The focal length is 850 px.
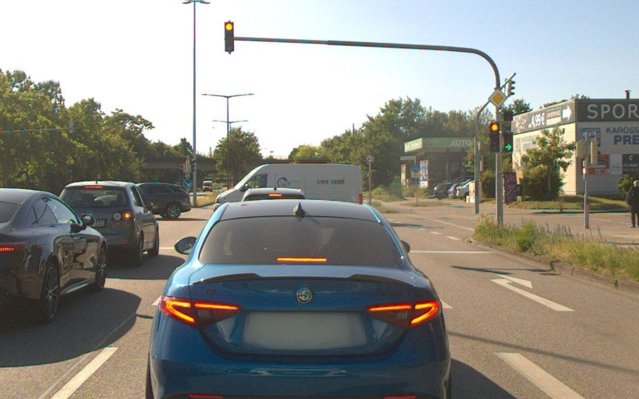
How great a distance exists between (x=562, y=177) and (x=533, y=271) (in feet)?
144

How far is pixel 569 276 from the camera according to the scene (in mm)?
15515

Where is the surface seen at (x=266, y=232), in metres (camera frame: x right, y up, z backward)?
(-0.30, -0.18, -4.79)

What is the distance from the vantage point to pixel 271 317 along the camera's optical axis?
4.42m

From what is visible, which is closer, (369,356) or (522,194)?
(369,356)

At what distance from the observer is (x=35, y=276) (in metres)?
8.60

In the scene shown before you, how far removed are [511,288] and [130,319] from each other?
6421mm

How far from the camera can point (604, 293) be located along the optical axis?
43.3 feet

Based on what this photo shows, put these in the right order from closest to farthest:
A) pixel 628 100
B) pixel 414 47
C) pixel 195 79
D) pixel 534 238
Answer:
pixel 534 238 → pixel 414 47 → pixel 628 100 → pixel 195 79

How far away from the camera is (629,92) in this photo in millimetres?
55926

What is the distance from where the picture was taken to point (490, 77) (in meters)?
24.8

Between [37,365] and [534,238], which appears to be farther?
[534,238]

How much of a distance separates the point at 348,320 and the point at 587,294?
29.9 feet

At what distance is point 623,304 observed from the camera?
11.8 m

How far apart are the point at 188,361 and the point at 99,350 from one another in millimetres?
3595

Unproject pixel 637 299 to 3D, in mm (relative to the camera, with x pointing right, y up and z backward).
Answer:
(4628, -1392, -12461)

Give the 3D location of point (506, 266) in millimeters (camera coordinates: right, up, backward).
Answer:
(3862, -1304, -17599)

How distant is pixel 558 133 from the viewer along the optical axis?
53.7 meters

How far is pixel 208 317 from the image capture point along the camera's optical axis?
456cm

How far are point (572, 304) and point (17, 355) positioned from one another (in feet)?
24.4

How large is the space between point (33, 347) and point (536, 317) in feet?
19.4

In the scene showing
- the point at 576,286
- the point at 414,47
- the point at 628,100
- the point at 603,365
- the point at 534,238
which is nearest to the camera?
the point at 603,365
